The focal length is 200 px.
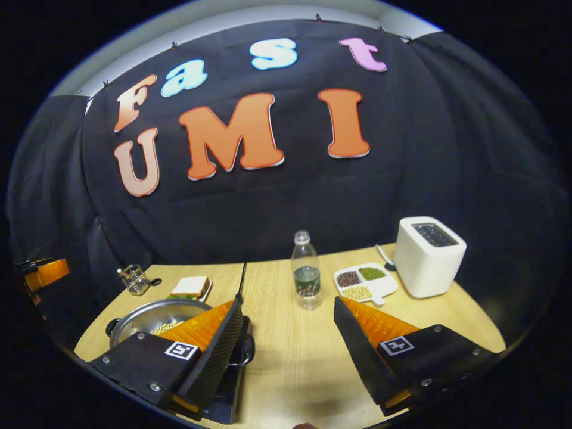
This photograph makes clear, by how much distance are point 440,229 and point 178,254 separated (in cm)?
94.9

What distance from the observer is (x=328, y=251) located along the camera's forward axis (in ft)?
2.391

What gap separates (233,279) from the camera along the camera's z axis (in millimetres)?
592

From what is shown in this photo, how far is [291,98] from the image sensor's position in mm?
546

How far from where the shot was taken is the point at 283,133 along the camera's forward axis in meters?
0.589

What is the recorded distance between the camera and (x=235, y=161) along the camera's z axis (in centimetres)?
61.5

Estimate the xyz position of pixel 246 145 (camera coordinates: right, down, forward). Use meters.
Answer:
(-0.122, -0.258, 0.594)

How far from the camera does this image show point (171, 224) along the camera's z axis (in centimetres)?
70.4

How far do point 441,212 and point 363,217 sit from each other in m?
0.398

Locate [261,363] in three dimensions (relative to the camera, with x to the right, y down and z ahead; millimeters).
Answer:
(-44, 318, 265)

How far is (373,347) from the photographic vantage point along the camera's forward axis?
0.066 metres

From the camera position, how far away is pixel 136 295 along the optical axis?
50.2 centimetres

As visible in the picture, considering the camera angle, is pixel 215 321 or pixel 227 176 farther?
pixel 227 176

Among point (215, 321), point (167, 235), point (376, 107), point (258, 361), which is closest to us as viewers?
point (215, 321)

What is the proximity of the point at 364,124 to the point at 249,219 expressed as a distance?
56.2cm

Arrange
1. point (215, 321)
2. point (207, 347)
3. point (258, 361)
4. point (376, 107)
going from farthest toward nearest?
point (376, 107) → point (258, 361) → point (215, 321) → point (207, 347)

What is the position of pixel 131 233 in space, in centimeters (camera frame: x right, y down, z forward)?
(-78.8, 8.5, 76.9)

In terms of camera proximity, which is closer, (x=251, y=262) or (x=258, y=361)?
(x=258, y=361)

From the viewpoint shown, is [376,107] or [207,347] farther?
[376,107]

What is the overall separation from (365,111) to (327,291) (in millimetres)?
675

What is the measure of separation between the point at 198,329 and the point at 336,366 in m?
0.303

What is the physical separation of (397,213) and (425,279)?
0.417 m

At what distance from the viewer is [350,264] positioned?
574 mm
